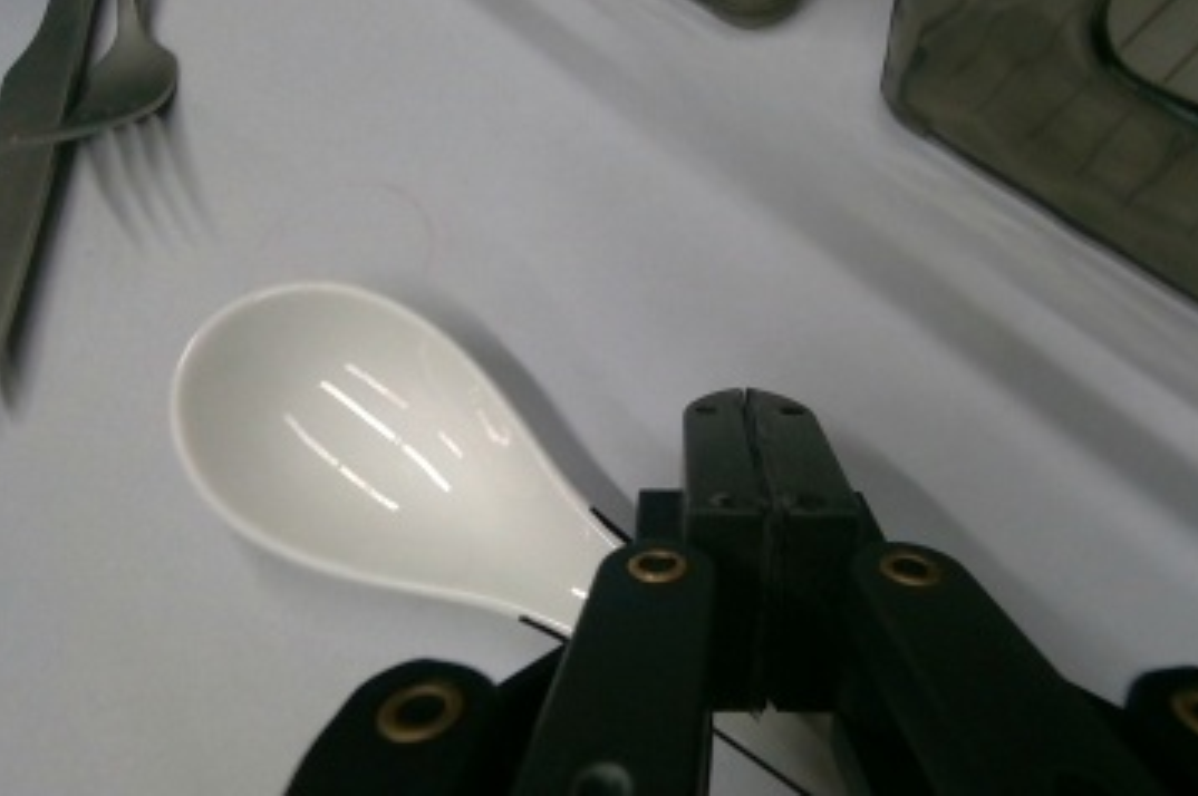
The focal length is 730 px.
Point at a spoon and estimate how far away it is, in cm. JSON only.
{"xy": [359, 453], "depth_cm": 12.1}
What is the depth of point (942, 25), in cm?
11.5
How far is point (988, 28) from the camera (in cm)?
10.8
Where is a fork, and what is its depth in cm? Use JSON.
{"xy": [128, 85], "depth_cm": 16.7}
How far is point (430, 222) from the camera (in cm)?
14.3
